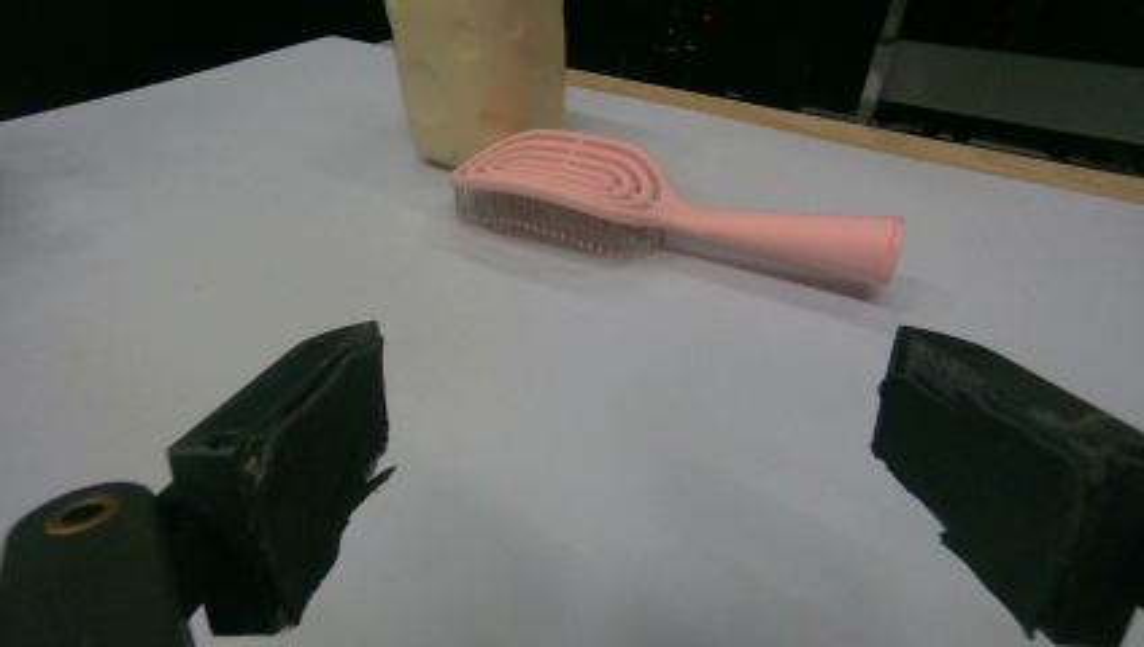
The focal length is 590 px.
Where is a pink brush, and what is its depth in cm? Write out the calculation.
Position in the image: (565, 187)
Opposite edges: (468, 163), (893, 265)
Apparent span = √((893 − 468)² + (265 − 163)²) = 437 px
Actual span ≈ 21.2 cm
Depth = focal length × actual span ÷ apparent span = 590 × 21.2 ÷ 437 = 28.6 cm
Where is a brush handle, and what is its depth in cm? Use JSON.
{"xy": [843, 246], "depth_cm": 24.7}
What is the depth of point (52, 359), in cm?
24.4
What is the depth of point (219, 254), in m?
0.304
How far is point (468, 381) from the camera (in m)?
0.230
